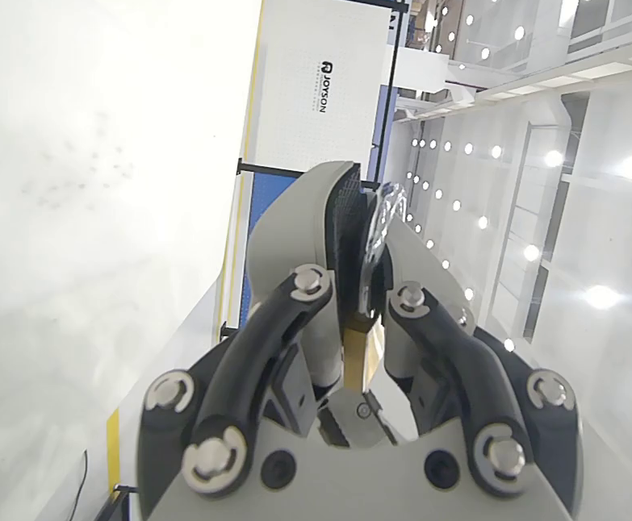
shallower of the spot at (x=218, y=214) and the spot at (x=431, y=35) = spot at (x=218, y=214)
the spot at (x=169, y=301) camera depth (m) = 0.56
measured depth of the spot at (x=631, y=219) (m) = 6.68
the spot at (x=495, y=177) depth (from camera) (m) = 9.66
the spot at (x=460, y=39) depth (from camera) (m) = 10.07
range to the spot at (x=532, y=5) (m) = 7.68
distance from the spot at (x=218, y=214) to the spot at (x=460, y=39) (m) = 12.16
